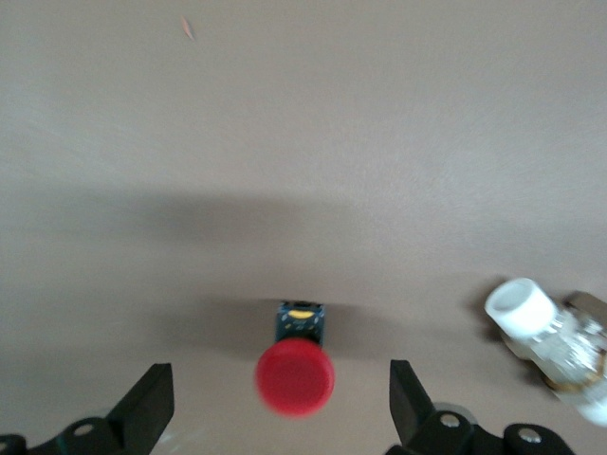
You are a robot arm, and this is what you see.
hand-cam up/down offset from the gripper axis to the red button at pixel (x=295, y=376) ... 0.9 centimetres down.
